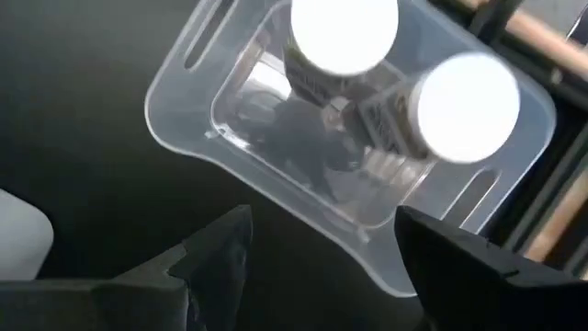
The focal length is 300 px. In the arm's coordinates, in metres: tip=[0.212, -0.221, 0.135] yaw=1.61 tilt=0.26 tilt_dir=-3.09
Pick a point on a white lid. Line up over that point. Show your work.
White lid: at (344, 28)
Going straight down, the gripper lands at: (313, 176)
Error right in the picture ≈ 0.008 m
Error up in the picture ≈ 0.075 m
Picture right, in the arm's axes = (cos(yaw), sin(yaw)) = (cos(1.61), sin(1.61)) = (-0.039, 0.999)
Picture up, in the arm's axes = (-sin(yaw), cos(yaw)) = (-0.999, -0.039)
Move = error right × picture right + error up × picture up = 0.008 × (-0.039, 0.999) + 0.075 × (-0.999, -0.039) = (-0.075, 0.005) m
New position = tip + move = (0.212, -0.221) + (-0.075, 0.005) = (0.137, -0.216) m
Length of the move = √((-0.075)² + 0.005²) = 0.075 m
Lined up to begin with (within 0.02 m)? 0.075 ≥ 0.02, so no
